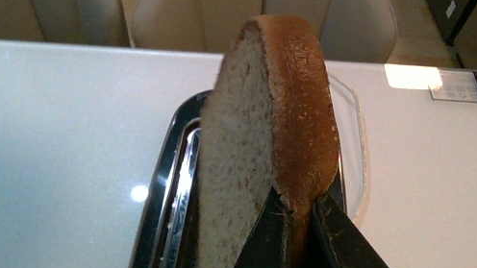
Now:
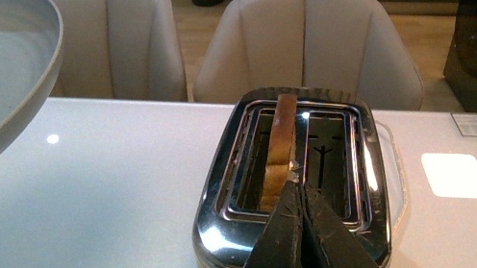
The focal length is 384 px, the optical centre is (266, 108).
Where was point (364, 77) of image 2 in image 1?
[332, 11]
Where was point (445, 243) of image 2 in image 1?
[402, 238]
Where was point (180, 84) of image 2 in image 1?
[115, 16]
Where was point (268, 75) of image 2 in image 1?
[222, 5]
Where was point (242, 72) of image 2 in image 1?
[191, 3]
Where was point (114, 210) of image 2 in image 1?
[41, 206]
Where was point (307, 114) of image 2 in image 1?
hidden
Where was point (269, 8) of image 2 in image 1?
out of view
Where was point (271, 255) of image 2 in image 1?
on the gripper
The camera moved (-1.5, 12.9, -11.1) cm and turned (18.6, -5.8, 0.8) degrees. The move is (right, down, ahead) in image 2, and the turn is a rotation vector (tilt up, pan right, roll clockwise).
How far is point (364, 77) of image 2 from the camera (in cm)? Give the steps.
In image 1: (332, 11)
Lens distortion: small
Corrected for the turn = (332, 11) rotated by (-18.6, 5.8, -0.8) degrees = (370, 136)
Shift in y = 136 - 77 = 59 px
Pixels from centre = 136 - 108 = 28 px
Depth = (focal length * move down - pixels from centre * move ahead) / shift = (384 * 12.9 - 28 * (-11.1)) / 59 = (4953.6 - (-310.8)) / 59 = 5264.4 / 59 = 89.2 cm
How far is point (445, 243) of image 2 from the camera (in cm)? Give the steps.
In image 1: (402, 238)
Lens distortion: small
Corrected for the turn = (402, 238) rotated by (-18.6, 5.8, -0.8) degrees = (483, 409)
Shift in y = 409 - 243 = 166 px
Pixels from centre = 409 - 108 = 301 px
Depth = (focal length * move down - pixels from centre * move ahead) / shift = (384 * 12.9 - 301 * (-11.1)) / 166 = (4953.6 - (-3341.1)) / 166 = 8294.7 / 166 = 50.0 cm
